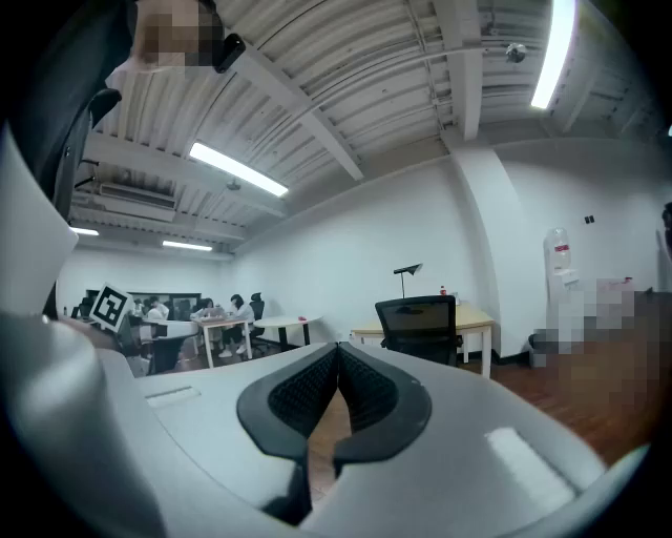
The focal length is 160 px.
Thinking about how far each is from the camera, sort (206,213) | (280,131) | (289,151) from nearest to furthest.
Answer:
(280,131), (289,151), (206,213)

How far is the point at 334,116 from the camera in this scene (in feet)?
4.924

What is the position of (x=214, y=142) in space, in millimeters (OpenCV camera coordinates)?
(-1609, -1572, 1435)

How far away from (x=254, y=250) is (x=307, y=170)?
255.4 cm

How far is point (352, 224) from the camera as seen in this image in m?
2.443

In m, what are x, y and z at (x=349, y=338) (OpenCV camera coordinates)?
(0.162, 1.174, 2.327)

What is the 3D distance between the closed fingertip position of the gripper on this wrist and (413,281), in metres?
2.079

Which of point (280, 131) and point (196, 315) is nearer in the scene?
point (280, 131)

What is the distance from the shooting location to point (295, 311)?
2940 mm

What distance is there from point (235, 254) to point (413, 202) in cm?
500.3

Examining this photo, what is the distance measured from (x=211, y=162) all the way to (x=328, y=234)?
1.926 metres

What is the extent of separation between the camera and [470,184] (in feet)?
4.607

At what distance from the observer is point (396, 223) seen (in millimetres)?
2091

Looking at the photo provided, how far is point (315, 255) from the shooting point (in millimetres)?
2775

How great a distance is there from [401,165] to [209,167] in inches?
116.07

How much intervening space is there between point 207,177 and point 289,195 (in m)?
1.551

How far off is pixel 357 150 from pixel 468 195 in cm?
165.5

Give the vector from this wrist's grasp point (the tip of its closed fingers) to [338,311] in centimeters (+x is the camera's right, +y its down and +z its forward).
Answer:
(0.5, 71.4, 235.9)

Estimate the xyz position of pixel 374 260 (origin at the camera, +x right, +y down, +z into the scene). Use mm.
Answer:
(508, -49, 2227)

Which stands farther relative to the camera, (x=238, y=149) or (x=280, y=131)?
(x=238, y=149)

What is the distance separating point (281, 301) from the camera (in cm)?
316.5

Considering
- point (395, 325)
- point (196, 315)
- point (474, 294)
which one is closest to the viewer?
point (395, 325)

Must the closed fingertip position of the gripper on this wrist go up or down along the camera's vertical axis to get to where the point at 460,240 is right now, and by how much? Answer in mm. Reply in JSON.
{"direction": "up", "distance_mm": 339}

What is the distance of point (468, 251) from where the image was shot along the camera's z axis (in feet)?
5.230

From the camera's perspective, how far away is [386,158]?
83.12 inches

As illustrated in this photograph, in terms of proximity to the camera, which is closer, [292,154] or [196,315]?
[292,154]

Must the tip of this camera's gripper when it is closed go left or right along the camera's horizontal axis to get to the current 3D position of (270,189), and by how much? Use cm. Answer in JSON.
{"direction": "left", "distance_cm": 86.8}
